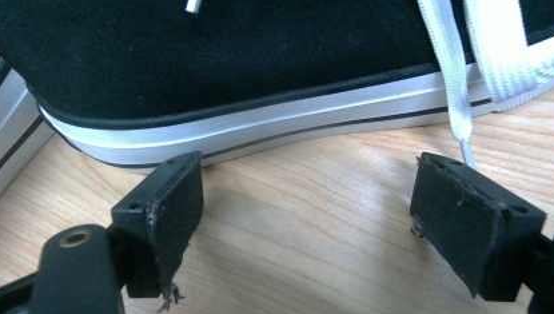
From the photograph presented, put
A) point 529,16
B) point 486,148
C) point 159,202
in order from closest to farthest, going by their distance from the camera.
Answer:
point 159,202 < point 529,16 < point 486,148

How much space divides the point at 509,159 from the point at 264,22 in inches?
4.28

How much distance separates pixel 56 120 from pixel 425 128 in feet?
0.436

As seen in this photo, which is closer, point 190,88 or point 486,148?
point 190,88

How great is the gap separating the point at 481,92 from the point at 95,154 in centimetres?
13.4

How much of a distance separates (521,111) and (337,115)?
0.089m

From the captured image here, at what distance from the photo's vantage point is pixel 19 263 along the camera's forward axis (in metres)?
0.096

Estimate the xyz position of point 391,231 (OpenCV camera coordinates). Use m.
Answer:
(0.040, 0.026, 0.101)

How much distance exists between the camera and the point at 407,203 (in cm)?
10.6

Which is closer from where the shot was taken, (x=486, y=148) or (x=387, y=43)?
(x=387, y=43)

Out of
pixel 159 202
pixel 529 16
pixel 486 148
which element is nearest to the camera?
pixel 159 202

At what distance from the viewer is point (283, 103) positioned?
3.48 inches

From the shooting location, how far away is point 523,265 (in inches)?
2.41

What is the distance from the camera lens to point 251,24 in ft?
0.248

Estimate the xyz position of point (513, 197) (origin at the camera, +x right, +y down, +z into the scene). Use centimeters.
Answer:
(5.2, 0.9, 6.3)

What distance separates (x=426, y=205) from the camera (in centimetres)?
8.2

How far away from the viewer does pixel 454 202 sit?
71 millimetres

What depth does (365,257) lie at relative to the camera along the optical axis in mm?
97

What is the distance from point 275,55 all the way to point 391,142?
0.212 ft

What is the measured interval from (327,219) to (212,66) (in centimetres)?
6.4

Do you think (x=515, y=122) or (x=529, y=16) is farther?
(x=515, y=122)

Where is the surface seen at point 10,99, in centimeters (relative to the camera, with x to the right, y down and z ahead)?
(-9.7, -2.1, 10.5)

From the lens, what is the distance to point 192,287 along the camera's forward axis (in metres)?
0.093
